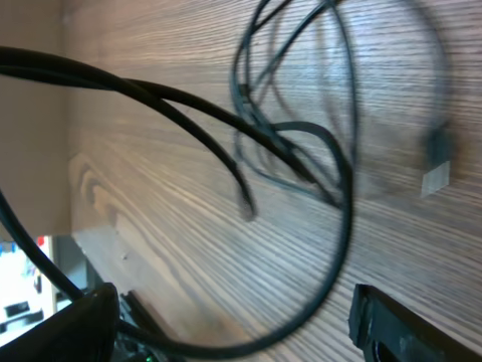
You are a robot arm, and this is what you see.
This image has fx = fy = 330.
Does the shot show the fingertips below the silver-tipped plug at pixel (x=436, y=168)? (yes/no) Yes.
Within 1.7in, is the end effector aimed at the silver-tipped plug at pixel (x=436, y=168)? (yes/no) no
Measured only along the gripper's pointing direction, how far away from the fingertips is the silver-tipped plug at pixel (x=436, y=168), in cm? 8.2cm from the fingertips.
